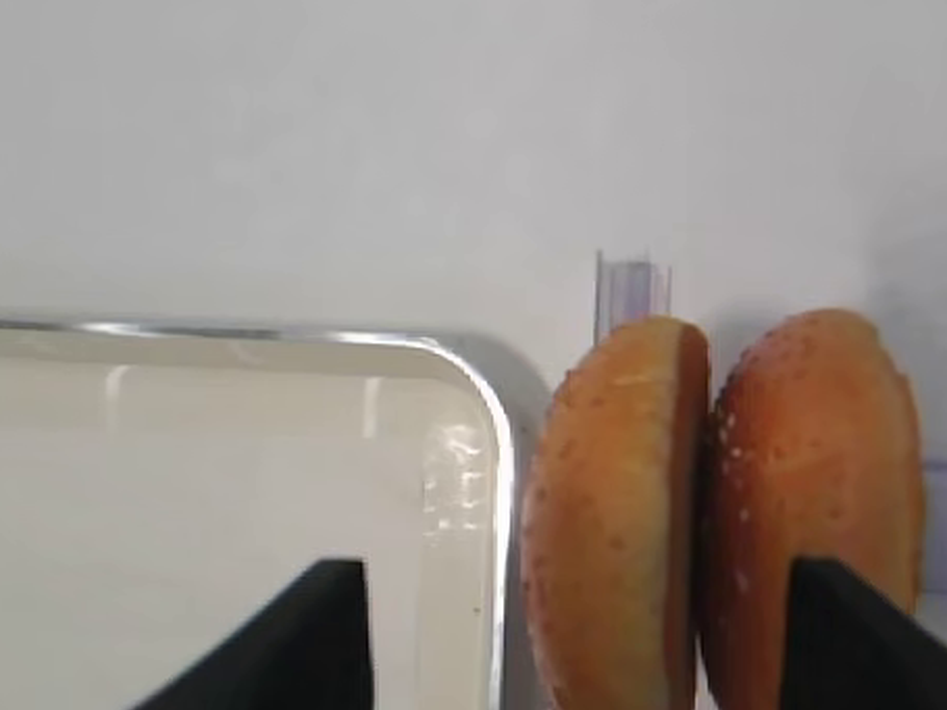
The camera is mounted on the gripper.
The separation between the fingertips and the bun halves at (729, 554) measures 6.4cm.
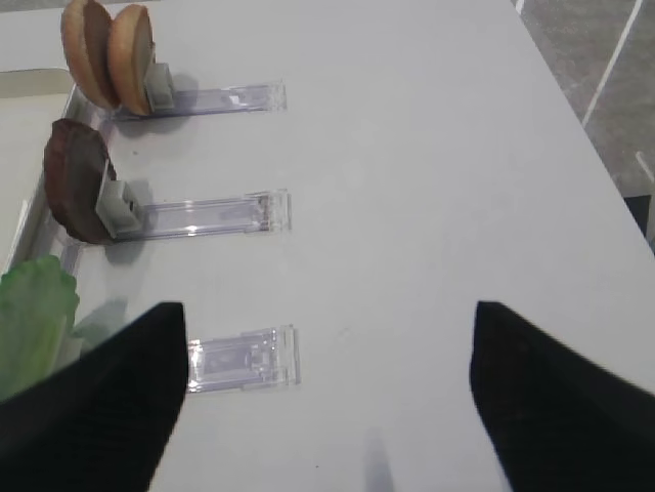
The separation between the fingertips and the lettuce at (36, 319) measures 23.0cm.
